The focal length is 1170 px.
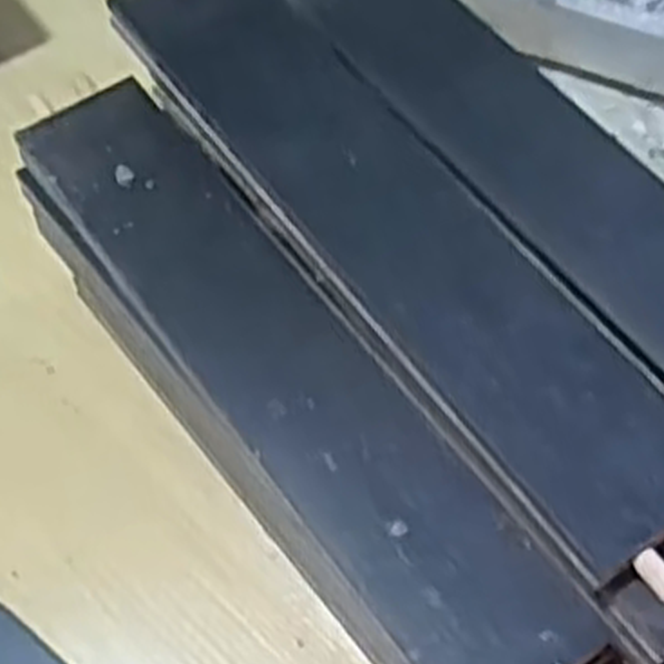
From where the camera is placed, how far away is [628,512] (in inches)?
13.43

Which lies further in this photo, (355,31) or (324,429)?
(355,31)

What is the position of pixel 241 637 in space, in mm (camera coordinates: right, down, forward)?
(-36, 123, 467)

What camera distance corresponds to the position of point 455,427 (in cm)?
36.6

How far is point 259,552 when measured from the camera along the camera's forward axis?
48.3 cm

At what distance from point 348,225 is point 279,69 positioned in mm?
75

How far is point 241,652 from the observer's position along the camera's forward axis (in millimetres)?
463

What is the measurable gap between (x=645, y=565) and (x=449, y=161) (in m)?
0.154

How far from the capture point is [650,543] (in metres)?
0.340

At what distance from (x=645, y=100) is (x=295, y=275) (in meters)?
0.298

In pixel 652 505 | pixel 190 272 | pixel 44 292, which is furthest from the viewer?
pixel 44 292

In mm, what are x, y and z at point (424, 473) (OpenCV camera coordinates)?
(30, 46, 383)

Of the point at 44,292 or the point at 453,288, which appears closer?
the point at 453,288

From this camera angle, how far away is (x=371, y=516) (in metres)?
0.376

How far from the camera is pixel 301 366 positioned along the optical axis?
1.331ft

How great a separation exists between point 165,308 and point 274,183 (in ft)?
0.192

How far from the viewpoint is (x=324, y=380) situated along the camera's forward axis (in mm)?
402

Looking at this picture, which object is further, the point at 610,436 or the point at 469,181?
the point at 469,181

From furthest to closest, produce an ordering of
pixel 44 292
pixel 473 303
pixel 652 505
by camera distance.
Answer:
pixel 44 292, pixel 473 303, pixel 652 505

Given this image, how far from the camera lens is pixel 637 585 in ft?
1.119

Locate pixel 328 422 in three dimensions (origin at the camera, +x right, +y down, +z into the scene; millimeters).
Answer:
(-1, 31, 395)

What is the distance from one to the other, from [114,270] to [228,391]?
0.224ft

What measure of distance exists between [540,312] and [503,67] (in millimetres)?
108
